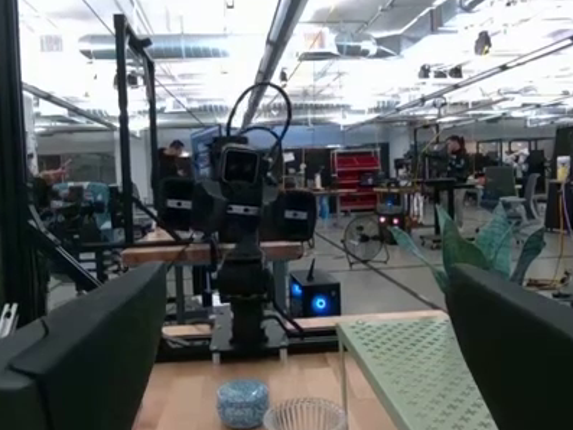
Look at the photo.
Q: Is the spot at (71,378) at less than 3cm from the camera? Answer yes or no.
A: no
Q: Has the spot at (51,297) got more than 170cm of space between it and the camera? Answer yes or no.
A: no
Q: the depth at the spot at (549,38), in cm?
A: 527.8cm
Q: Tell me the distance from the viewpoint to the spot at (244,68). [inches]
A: 210.1in
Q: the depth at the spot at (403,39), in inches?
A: 211.1in
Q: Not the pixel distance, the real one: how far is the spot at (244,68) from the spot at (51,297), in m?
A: 4.847m
